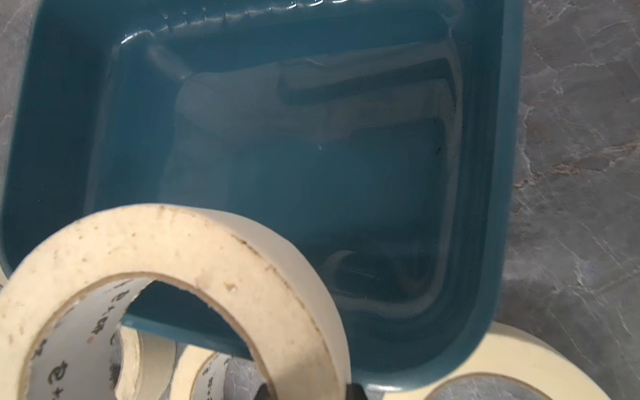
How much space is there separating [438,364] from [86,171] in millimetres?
333

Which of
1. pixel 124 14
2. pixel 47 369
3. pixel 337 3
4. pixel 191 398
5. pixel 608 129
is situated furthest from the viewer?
pixel 124 14

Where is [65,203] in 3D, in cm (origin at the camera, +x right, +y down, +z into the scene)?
(-23.4, 0.3, 28.8)

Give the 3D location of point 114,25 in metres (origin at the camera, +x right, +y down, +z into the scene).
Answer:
(-0.182, -0.144, 0.288)

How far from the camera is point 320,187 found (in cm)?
23.9

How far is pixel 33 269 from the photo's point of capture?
91mm

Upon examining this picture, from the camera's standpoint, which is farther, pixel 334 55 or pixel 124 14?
pixel 124 14

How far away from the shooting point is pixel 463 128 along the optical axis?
0.209 m

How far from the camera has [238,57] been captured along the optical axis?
0.279 meters

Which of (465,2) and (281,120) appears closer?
(465,2)

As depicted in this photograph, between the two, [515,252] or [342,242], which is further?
[342,242]

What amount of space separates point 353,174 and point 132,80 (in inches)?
9.60

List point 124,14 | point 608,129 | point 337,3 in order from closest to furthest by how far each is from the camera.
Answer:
point 608,129 < point 337,3 < point 124,14

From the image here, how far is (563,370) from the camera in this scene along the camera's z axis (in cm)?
15.1

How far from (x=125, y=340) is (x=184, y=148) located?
15.3 centimetres

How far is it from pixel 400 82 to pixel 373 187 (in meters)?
0.070

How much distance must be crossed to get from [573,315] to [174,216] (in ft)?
0.690

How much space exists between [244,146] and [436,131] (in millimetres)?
145

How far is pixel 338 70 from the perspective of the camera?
0.812 feet

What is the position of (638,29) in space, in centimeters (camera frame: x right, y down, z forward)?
(17.7, -8.8, 19.4)

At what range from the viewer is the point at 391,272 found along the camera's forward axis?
21.3 cm

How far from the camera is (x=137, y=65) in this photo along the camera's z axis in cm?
31.4

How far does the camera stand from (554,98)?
0.202 m
